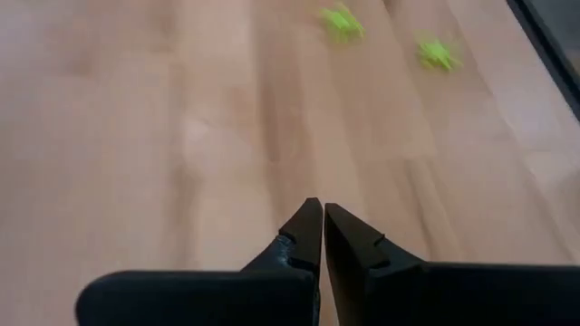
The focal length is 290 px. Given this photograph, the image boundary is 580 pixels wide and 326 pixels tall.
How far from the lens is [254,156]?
0.153 metres

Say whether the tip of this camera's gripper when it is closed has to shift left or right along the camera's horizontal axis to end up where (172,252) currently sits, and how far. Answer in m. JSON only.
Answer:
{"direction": "left", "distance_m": 0.064}

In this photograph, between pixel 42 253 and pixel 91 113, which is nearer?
pixel 42 253

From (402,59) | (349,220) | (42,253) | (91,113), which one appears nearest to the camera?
(349,220)

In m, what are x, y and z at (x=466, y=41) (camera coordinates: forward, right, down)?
(0.194, 0.116, -0.083)

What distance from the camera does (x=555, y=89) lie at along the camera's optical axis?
0.181 m

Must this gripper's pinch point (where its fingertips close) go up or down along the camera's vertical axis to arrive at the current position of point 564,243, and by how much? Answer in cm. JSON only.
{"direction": "down", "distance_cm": 1.9}

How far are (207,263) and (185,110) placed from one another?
8.4 centimetres

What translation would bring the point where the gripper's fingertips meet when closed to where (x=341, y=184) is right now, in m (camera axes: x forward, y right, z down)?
(0.040, 0.015, -0.010)

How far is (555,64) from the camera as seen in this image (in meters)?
0.190

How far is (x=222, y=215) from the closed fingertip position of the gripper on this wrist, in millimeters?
53

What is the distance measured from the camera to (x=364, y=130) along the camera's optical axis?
162 mm

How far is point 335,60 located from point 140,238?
5.78 inches

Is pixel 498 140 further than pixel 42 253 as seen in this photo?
Yes

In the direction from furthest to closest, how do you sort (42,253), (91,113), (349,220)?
(91,113) > (42,253) > (349,220)

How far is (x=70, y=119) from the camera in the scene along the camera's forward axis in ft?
0.518

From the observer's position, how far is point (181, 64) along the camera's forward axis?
176 mm

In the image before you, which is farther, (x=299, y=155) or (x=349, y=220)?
(x=299, y=155)

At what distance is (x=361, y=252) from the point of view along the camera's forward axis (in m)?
0.066

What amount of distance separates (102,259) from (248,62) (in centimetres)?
12.9

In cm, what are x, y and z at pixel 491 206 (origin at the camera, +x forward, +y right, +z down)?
(14.8, 10.1, 2.1)

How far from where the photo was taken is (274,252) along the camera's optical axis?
6.6cm

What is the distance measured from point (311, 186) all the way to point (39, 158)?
139 millimetres

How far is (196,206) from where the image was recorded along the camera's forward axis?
141mm

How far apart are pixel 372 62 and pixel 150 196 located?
0.148 metres

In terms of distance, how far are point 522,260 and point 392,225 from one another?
63mm

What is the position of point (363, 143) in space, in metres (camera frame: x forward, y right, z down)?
(0.159, 0.039, -0.012)
